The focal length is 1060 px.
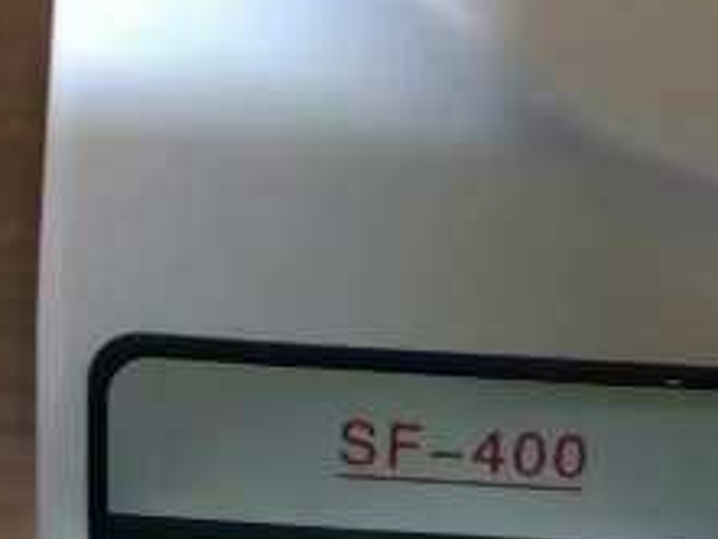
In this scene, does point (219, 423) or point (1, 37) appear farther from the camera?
point (1, 37)

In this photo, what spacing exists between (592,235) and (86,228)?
0.147 ft

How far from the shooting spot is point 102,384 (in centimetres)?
9.9

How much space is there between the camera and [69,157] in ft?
0.316

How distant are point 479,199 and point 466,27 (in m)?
0.015

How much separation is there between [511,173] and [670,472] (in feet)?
0.100

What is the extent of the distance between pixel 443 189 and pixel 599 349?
0.020 meters

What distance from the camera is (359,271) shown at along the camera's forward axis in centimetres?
9.4

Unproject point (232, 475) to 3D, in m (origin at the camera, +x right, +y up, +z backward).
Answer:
(-0.011, -0.019, -0.099)

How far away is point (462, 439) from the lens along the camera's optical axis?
0.096m

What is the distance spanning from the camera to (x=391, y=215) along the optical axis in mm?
93

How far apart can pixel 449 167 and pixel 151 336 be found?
1.21 inches

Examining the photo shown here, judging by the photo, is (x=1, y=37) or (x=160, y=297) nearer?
(x=160, y=297)

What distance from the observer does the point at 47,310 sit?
0.099 metres

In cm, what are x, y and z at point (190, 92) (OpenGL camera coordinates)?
(-1.5, 1.6, -9.3)

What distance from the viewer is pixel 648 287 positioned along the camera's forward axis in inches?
3.58

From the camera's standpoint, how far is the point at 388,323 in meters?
0.094

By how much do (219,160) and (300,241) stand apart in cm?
1.0

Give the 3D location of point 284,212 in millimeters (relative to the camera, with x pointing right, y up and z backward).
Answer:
(-6, 5, -94)

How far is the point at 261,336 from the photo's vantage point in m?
0.096
